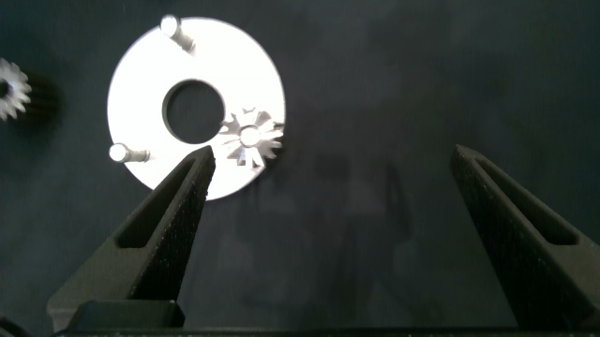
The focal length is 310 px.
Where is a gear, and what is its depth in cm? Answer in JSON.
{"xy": [15, 88], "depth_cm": 22.1}
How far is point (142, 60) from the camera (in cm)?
23.2
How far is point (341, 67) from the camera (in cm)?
23.3
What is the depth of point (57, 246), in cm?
25.0
